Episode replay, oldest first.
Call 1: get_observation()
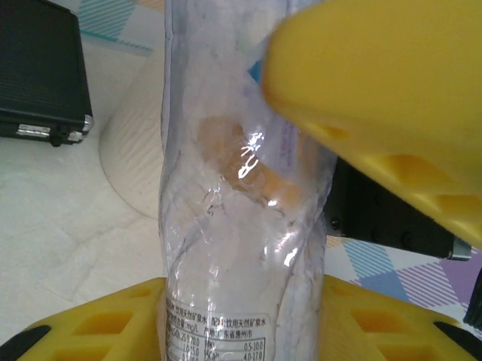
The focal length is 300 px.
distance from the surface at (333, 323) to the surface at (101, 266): 38.0 cm
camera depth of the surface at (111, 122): 42.3 cm
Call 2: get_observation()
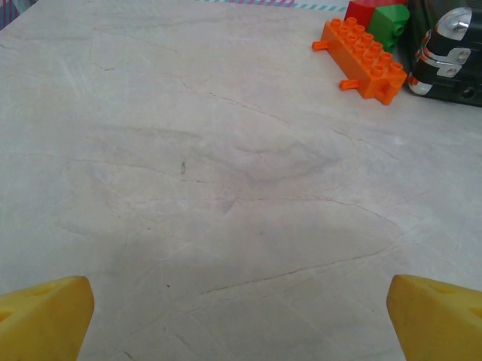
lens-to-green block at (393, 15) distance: 26.9 cm
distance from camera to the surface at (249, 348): 13.0 cm
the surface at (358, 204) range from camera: 17.9 cm
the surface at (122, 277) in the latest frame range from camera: 14.8 cm
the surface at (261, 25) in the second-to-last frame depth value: 6.5 cm
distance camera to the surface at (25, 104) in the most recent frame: 22.8 cm
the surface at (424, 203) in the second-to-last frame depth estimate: 5.0 cm
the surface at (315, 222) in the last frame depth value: 17.0 cm
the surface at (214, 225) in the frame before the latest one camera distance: 6.5 cm
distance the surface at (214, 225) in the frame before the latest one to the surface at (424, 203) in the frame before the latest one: 4.0 cm
